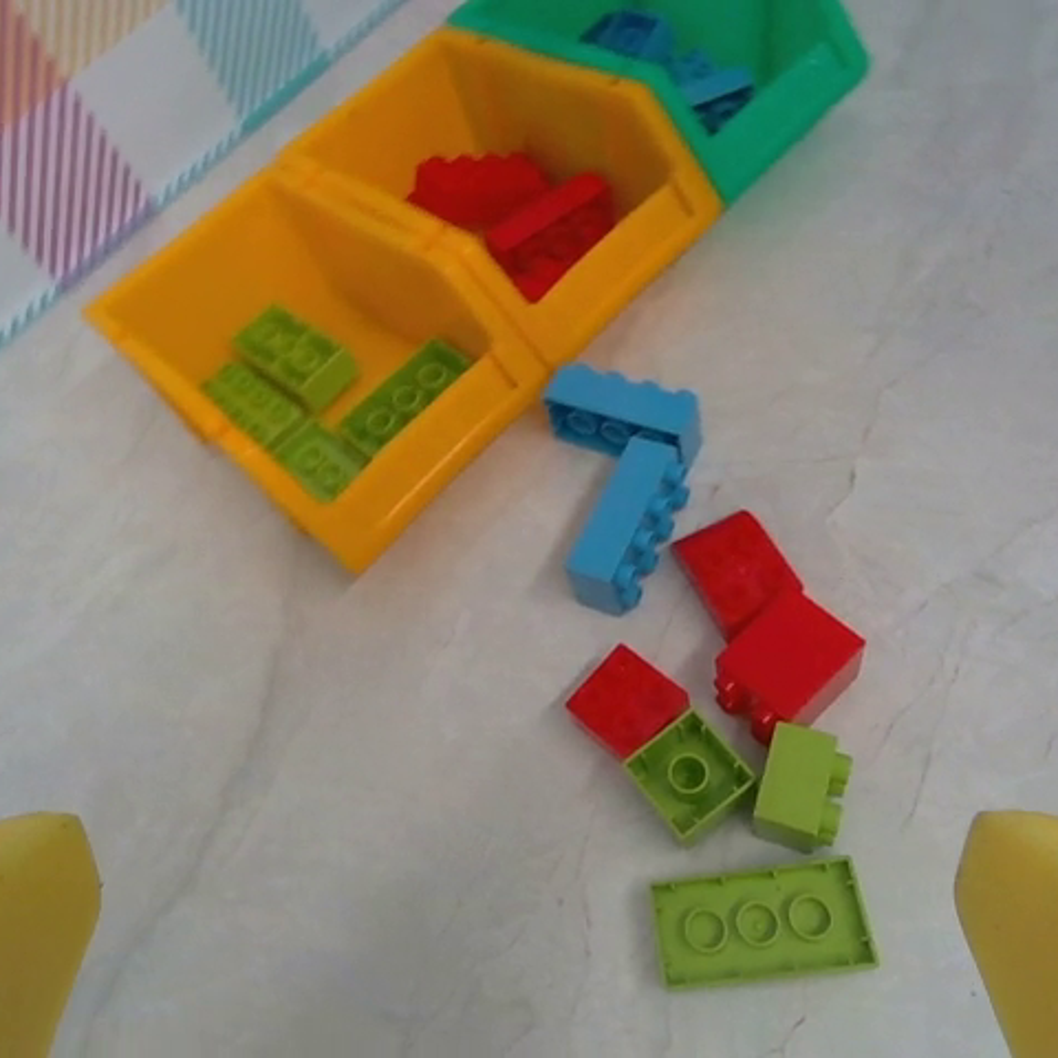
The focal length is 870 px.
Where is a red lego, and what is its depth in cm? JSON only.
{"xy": [739, 571], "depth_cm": 31.7}
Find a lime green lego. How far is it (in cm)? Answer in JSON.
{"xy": [792, 920], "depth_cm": 26.2}
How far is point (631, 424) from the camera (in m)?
0.359
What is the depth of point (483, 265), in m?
0.357
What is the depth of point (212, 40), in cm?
57.9
